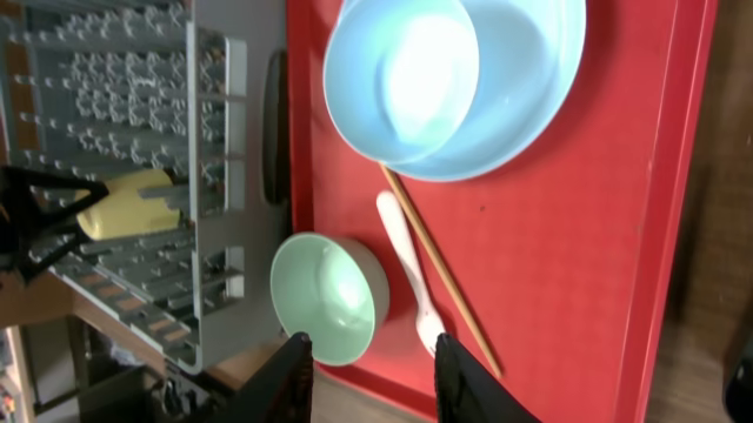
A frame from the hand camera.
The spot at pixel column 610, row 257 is 0 centimeters above the tabletop.
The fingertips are 21 centimeters off the tabletop.
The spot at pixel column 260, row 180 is 4 centimeters above the tabletop.
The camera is 28 centimeters above the tabletop.
